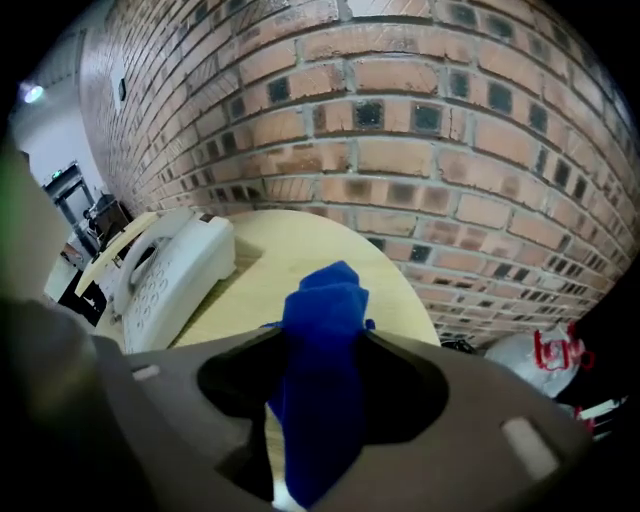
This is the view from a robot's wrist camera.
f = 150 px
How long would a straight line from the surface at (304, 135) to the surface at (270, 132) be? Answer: 7 centimeters
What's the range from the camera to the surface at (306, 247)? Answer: 21 centimeters
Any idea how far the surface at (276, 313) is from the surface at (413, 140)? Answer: 29 centimeters
